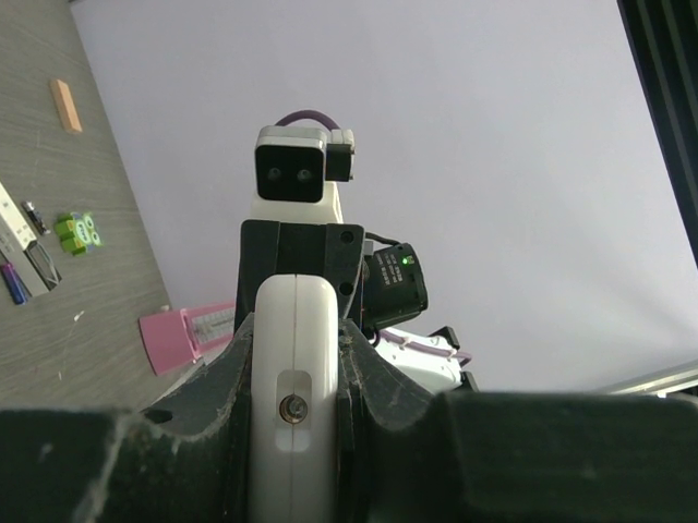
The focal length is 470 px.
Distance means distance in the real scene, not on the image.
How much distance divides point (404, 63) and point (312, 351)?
0.864 metres

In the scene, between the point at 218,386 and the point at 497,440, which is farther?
the point at 218,386

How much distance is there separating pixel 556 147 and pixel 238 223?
598 millimetres

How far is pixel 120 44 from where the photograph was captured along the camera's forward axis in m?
0.844

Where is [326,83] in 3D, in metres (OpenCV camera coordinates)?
(-0.042, -0.326, 0.860)

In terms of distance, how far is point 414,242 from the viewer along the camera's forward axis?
2.904ft

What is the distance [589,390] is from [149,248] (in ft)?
2.806

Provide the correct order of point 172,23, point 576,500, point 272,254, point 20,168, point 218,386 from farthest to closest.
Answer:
point 172,23
point 20,168
point 272,254
point 218,386
point 576,500

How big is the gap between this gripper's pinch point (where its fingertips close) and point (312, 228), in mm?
138

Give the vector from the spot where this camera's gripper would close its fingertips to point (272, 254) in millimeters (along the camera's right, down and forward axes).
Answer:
(-29, -23, 115)

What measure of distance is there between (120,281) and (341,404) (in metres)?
0.685

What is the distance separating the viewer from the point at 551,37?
2.839ft

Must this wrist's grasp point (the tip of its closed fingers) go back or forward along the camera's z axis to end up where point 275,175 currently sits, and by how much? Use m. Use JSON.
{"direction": "forward", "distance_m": 0.135}

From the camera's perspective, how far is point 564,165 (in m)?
0.883

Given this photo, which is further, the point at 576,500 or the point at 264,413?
the point at 264,413

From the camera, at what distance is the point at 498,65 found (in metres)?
0.867

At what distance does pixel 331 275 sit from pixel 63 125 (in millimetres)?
601

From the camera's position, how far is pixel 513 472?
0.110 feet

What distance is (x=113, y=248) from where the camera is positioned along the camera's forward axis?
0.693m

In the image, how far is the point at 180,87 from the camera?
0.852m

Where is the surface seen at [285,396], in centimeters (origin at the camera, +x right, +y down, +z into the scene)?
(-1.2, 2.5, 8.7)

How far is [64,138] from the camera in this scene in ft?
2.125

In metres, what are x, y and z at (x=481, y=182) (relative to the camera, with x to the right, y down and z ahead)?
(0.240, -0.144, 0.881)

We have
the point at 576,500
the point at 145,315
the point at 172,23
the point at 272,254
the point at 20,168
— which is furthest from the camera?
the point at 172,23

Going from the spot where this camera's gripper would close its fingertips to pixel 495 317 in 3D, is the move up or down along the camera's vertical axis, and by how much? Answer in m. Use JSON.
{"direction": "down", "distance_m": 0.086}

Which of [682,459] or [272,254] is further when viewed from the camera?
[272,254]

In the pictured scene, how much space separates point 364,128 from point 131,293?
0.496 metres
